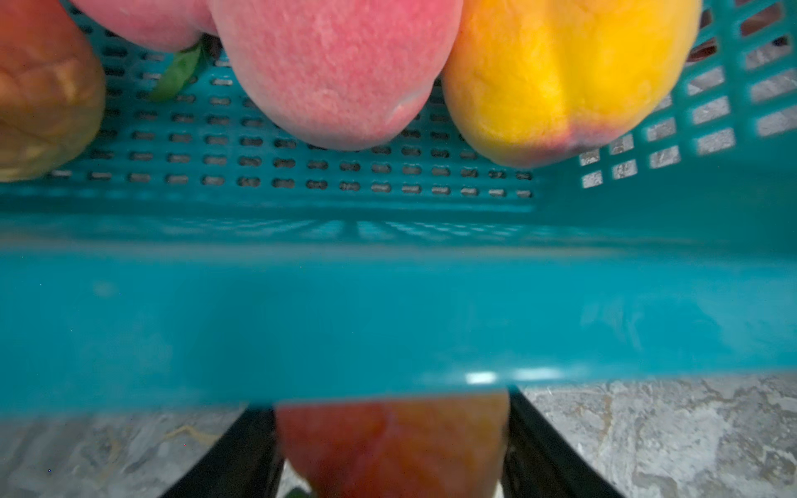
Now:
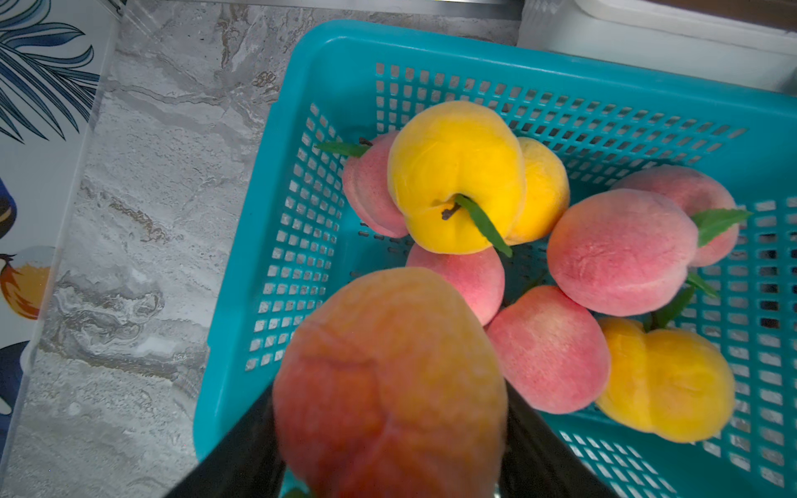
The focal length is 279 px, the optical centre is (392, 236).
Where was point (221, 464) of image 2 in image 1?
on the gripper
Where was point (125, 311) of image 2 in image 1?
out of view
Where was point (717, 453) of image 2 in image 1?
[675, 153]
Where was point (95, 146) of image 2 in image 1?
out of view
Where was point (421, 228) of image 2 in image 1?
out of view
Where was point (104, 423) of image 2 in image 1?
out of view
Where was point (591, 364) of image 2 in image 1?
out of view
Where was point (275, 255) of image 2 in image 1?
out of view
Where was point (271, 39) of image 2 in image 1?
out of view
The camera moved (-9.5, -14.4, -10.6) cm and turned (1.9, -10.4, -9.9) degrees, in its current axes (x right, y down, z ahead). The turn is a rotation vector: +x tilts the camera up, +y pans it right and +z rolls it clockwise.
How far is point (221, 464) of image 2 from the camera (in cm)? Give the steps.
In image 1: it moves with the camera, so can't triangulate
Depth ≈ 6.2 cm
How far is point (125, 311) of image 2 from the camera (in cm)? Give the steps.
In image 1: out of view, so can't triangulate
Depth ≈ 25.8 cm
